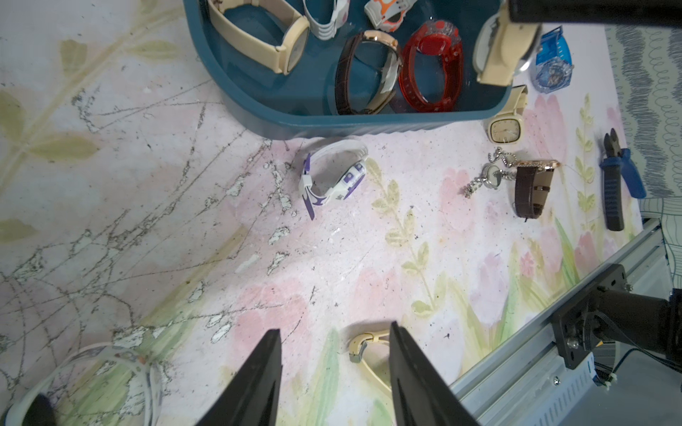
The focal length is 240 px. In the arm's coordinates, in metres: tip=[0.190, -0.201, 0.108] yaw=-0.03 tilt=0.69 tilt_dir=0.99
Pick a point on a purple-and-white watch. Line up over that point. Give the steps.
Purple-and-white watch: pixel (349, 181)
Where the gripper would land: (285, 290)
Error right in the image ~ 0.038 m
Error up in the image ~ 0.076 m
Image right, in the arm's axes = (cos(yaw), sin(yaw)) = (cos(-0.03), sin(-0.03)) = (1.000, -0.030)
Image up, in the arm's axes = (-sin(yaw), cos(yaw)) = (0.030, 1.000)
Move = error right * image right + error up * image up = 0.038 * (1.000, -0.030) + 0.076 * (0.030, 1.000) = (0.040, 0.075) m
Goal = tip + move = (0.190, -0.201) + (0.040, 0.075) = (0.230, -0.126) m
Distance to move = sqrt(0.040**2 + 0.075**2) = 0.085 m
Lined up already (within 0.02 m)? 0.085 >= 0.02, so no
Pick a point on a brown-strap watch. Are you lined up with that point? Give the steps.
Brown-strap watch: pixel (373, 36)
Where the gripper would land: (285, 290)
Error right in the image ~ 0.053 m
Error up in the image ~ 0.180 m
Image right, in the arm's axes = (cos(yaw), sin(yaw)) = (cos(-0.03), sin(-0.03)) = (1.000, -0.030)
Image up, in the arm's axes = (-sin(yaw), cos(yaw)) = (0.030, 1.000)
Move = error right * image right + error up * image up = 0.053 * (1.000, -0.030) + 0.180 * (0.030, 1.000) = (0.058, 0.178) m
Goal = tip + move = (0.190, -0.201) + (0.058, 0.178) = (0.248, -0.023) m
Distance to move = sqrt(0.058**2 + 0.178**2) = 0.187 m
Lined up (within 0.02 m)? 0.187 >= 0.02, so no
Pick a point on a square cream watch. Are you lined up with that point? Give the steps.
Square cream watch: pixel (505, 125)
Where the gripper would land: (285, 290)
Error right in the image ~ 0.238 m
Error up in the image ~ 0.153 m
Image right, in the arm's axes = (cos(yaw), sin(yaw)) = (cos(-0.03), sin(-0.03)) = (1.000, -0.030)
Image up, in the arm's axes = (-sin(yaw), cos(yaw)) = (0.030, 1.000)
Move = error right * image right + error up * image up = 0.238 * (1.000, -0.030) + 0.153 * (0.030, 1.000) = (0.243, 0.146) m
Goal = tip + move = (0.190, -0.201) + (0.243, 0.146) = (0.433, -0.055) m
Distance to move = sqrt(0.243**2 + 0.146**2) = 0.283 m
Lined up (within 0.02 m)? 0.283 >= 0.02, so no
